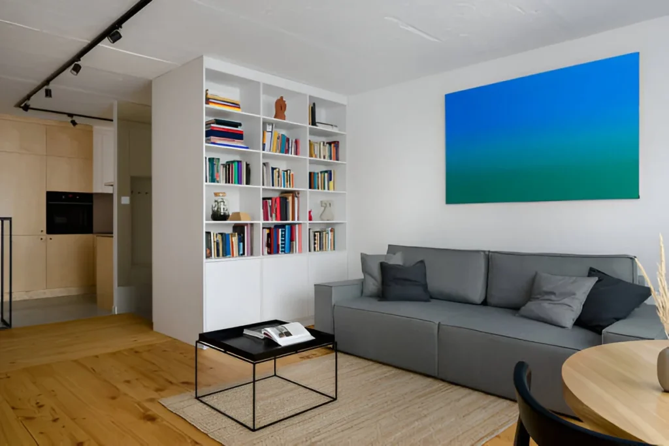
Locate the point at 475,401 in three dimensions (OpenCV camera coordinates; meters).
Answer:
(0.88, 1.11, 2.92)

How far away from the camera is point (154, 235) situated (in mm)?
4836

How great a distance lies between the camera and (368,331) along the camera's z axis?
3.68 m

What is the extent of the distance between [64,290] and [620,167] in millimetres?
7279

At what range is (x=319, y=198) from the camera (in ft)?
18.5

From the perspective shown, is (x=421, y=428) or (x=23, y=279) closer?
(x=421, y=428)

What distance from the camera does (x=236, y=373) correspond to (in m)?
3.49

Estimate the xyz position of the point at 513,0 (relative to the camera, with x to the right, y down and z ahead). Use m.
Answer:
(1.19, -1.48, 3.12)

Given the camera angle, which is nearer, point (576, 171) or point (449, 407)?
point (449, 407)

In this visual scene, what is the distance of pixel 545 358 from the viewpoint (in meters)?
2.71

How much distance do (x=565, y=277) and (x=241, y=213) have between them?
9.42 ft

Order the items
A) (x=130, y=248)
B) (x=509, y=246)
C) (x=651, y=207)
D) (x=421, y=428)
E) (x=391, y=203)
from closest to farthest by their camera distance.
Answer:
(x=421, y=428), (x=651, y=207), (x=509, y=246), (x=391, y=203), (x=130, y=248)

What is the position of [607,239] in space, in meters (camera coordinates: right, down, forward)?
(2.11, 0.13, 3.62)

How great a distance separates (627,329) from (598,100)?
1961 millimetres

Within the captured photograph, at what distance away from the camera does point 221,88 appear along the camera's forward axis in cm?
471

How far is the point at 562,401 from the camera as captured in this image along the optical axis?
2635 mm

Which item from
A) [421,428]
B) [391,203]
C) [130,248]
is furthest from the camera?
[130,248]

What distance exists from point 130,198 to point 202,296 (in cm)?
265

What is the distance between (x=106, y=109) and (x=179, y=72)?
7.33 feet

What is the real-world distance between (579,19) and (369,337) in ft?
9.29

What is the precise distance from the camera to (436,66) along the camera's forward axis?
14.6ft

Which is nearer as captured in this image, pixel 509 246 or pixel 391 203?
pixel 509 246

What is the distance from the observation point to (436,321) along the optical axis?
3273mm
